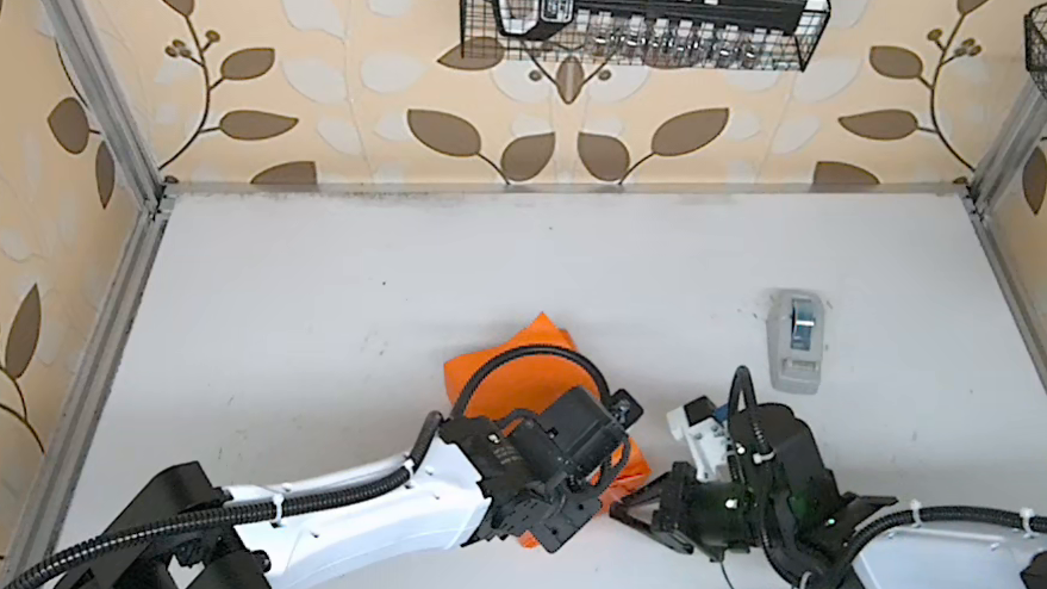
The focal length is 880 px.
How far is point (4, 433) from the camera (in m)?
0.944
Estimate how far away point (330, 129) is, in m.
1.179
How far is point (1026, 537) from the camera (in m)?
0.531
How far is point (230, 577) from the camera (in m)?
0.443
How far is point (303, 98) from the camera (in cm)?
114.5
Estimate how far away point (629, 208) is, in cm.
123.1
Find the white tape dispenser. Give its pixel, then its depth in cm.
(796, 317), 102.3 cm
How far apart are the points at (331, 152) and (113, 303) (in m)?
0.352
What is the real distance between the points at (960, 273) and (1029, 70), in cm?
32.0
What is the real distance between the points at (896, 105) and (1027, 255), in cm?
28.7
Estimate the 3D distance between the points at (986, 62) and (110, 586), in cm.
111.2
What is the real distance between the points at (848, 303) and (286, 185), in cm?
77.8
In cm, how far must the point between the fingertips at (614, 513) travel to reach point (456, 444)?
32.4
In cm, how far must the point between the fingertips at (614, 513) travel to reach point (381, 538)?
40.2
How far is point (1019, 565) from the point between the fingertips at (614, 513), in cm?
42.3
